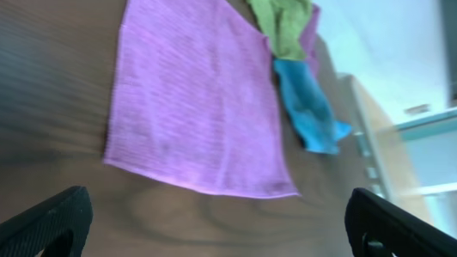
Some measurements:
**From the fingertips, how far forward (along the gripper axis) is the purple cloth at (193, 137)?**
About 17.7 centimeters along the axis.

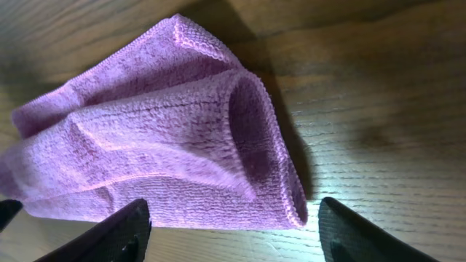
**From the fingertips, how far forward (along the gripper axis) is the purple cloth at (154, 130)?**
About 3.6 centimeters along the axis.

